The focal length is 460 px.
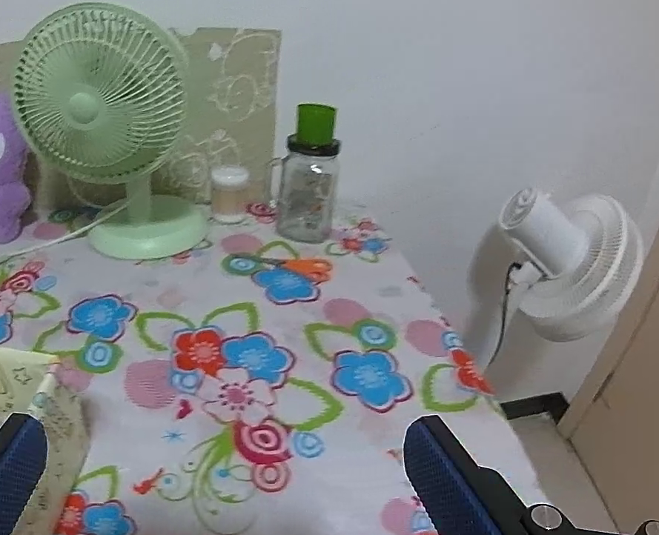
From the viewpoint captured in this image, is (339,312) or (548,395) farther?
(548,395)

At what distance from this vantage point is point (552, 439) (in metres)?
1.324

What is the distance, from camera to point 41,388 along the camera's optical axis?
23.2 cm

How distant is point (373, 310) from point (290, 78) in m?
0.374

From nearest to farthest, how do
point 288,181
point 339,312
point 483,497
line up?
point 483,497, point 339,312, point 288,181

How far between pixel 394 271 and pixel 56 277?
43.6 centimetres

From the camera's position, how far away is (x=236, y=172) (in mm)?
646

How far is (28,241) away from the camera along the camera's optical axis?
54.8cm

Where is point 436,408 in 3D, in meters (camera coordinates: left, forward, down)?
(-0.105, 0.408, 0.129)

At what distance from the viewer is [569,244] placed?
723 mm

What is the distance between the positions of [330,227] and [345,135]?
0.172 meters

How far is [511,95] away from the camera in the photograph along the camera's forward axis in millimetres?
759

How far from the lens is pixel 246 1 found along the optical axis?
573 mm

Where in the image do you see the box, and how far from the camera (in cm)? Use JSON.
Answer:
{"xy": [54, 422], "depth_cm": 23.7}

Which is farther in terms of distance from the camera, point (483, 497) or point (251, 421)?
point (251, 421)

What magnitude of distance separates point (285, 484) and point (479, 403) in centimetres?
21.1

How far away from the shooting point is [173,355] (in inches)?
16.23

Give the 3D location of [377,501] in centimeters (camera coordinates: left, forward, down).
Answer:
(-4.4, 31.4, 17.4)
